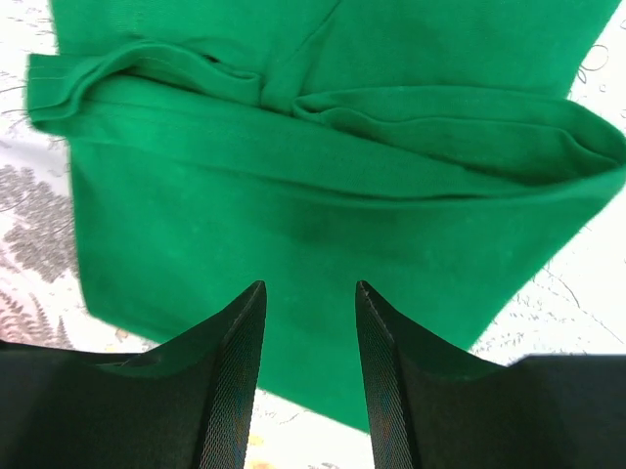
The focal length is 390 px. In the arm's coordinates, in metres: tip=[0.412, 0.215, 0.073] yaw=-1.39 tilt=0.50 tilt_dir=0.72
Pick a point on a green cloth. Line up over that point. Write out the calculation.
Green cloth: at (311, 147)
Spot straight below the gripper: (329, 252)
Offset right in the image: about -0.006 m
Offset up in the image: about 0.050 m
Image right, in the arm's axes = (cos(yaw), sin(yaw)) = (cos(-1.39), sin(-1.39)) = (0.180, -0.984)
Image up, in the arm's axes = (-sin(yaw), cos(yaw)) = (0.984, 0.180)
Move = offset right * image right + offset up * image up = -0.006 * (0.180, -0.984) + 0.050 * (0.984, 0.180) = (0.048, 0.015) m
Target = tip + move = (0.412, 0.215) + (0.048, 0.015) = (0.460, 0.230) m
Length of the move = sqrt(0.048^2 + 0.015^2) = 0.050 m
Lined up before the move (within 0.02 m)? 0.050 >= 0.02, so no
